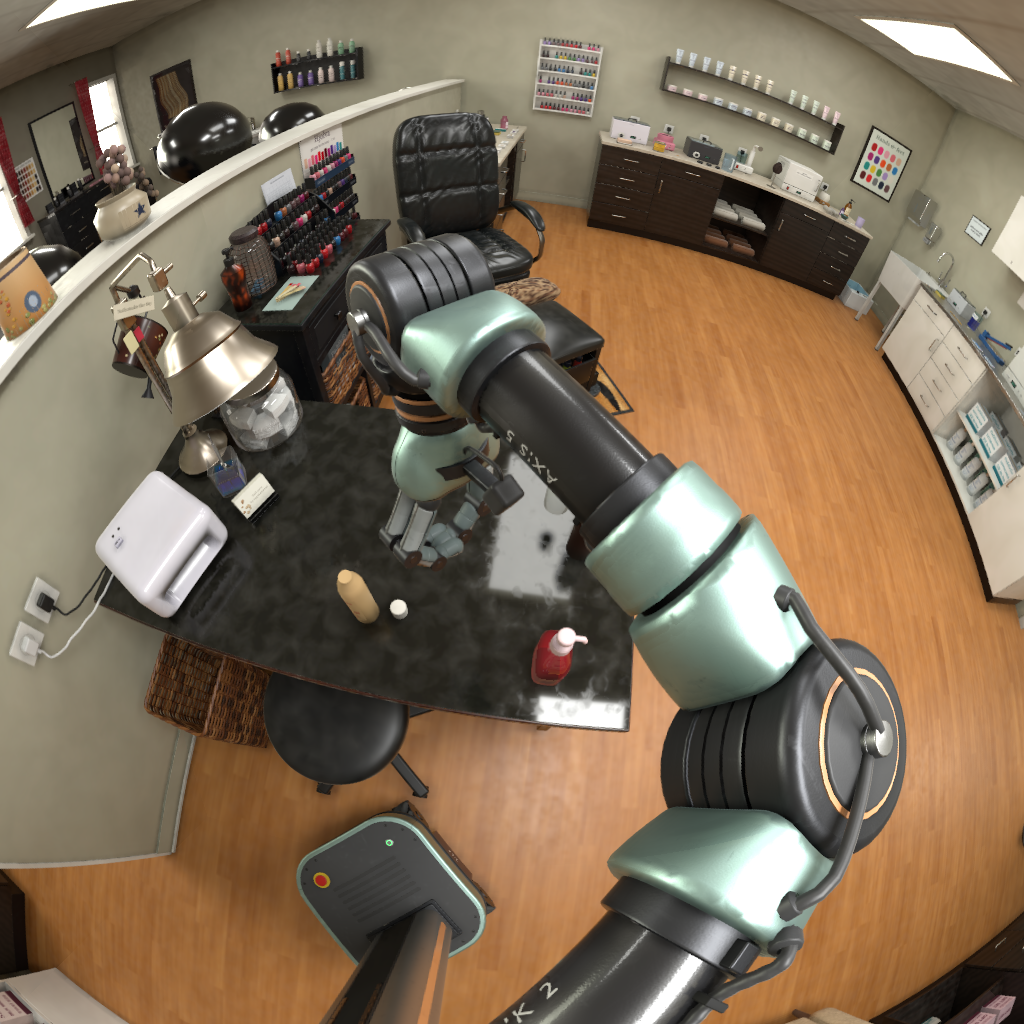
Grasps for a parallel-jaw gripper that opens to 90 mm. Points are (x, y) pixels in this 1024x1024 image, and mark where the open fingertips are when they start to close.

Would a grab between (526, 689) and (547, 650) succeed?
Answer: No

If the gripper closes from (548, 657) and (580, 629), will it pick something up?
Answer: Yes

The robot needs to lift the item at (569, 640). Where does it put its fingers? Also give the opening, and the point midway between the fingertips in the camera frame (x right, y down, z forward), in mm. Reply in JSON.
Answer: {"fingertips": [[549, 626], [585, 659]], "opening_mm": 70, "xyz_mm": [77, 184, 611]}

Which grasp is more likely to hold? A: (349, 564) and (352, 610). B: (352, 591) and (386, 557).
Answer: A

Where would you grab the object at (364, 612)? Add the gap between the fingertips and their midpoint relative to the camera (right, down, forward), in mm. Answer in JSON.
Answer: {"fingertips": [[335, 598], [368, 577]], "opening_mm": 61, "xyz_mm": [-245, 116, 653]}

